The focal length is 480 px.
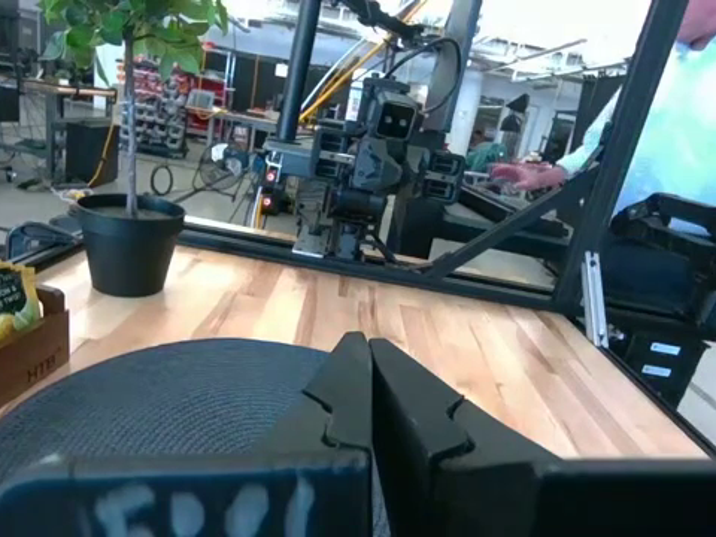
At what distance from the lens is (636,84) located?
61.7 centimetres

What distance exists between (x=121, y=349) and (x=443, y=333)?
0.996 feet

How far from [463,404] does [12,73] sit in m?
3.936

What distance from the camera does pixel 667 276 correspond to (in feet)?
2.528

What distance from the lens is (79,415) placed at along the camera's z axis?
0.293 m

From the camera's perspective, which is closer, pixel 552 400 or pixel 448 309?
pixel 552 400

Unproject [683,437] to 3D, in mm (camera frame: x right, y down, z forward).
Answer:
(269, 141, 412)

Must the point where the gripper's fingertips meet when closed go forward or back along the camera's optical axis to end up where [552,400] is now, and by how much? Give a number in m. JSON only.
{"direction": "forward", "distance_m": 0.317}

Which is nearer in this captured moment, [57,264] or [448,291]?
[57,264]

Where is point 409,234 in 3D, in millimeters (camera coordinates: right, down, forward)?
(78, -52, 761)

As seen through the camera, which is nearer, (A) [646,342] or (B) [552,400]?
(B) [552,400]

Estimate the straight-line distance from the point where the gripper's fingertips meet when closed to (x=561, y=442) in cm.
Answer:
32.2

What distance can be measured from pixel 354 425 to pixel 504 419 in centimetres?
35.0

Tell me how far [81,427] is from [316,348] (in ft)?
0.643

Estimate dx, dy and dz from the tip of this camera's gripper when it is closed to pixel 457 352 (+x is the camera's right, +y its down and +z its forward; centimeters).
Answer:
(9.1, 6.1, 36.0)

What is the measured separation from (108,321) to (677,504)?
17.18 inches

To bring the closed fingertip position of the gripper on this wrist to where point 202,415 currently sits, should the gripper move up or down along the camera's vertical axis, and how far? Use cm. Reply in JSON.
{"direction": "down", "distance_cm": 7.8}

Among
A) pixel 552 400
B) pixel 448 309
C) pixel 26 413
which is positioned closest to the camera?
pixel 26 413

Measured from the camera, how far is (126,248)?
17.39 inches

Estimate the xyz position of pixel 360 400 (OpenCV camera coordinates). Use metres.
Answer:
(0.000, 0.020, 0.074)

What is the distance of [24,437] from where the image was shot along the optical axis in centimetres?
26.8

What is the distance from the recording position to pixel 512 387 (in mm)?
434

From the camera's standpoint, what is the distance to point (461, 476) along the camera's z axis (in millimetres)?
55

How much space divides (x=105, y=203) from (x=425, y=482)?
51.6cm

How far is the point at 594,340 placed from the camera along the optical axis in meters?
0.564

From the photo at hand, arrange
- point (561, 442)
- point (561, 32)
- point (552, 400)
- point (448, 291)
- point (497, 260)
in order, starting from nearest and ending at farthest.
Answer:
point (561, 442), point (552, 400), point (448, 291), point (497, 260), point (561, 32)

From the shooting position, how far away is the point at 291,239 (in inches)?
26.10
